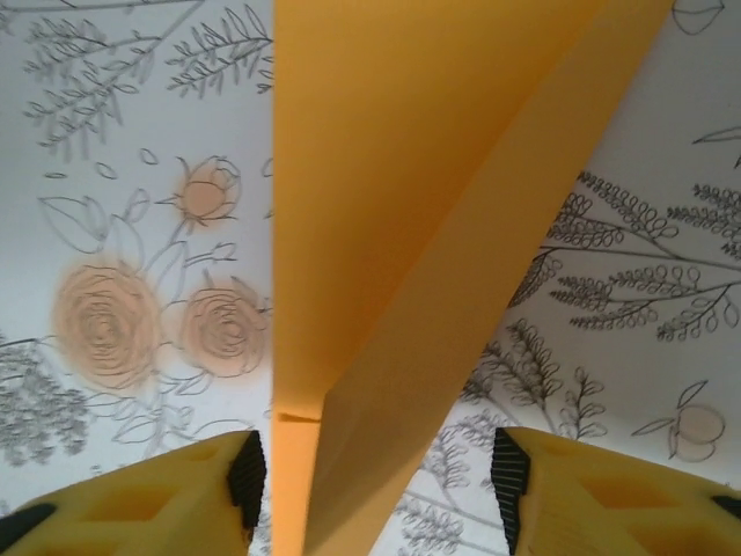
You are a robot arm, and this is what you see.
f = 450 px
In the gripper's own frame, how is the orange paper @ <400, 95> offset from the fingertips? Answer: 5 millimetres to the right; 66 millimetres up; 46 millimetres forward
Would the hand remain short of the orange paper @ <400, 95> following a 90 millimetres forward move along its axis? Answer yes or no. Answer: no
